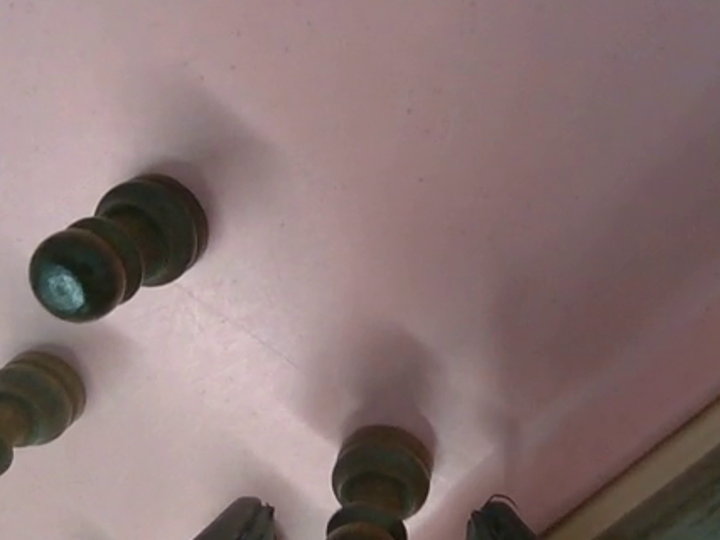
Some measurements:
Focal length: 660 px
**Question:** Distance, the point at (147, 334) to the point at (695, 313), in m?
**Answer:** 0.084 m

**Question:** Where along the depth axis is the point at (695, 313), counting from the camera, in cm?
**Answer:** 9.1 cm

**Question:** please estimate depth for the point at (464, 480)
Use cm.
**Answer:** 10.7 cm

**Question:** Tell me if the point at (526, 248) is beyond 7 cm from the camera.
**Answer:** Yes

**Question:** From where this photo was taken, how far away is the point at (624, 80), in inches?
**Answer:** 3.3 in

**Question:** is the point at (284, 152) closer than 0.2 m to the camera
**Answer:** Yes

